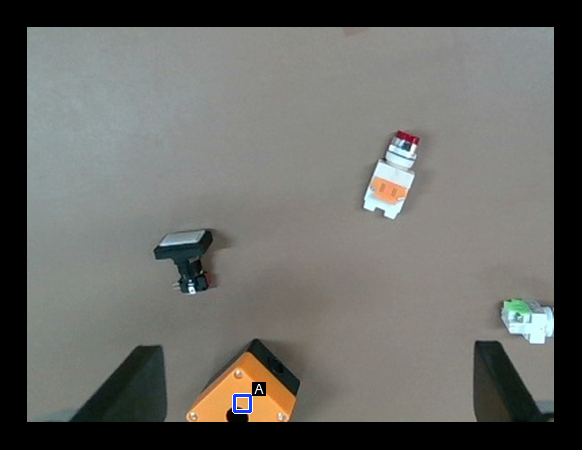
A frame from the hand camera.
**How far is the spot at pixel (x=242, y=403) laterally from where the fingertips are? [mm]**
Left by 97 mm

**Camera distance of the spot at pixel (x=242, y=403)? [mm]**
494 mm

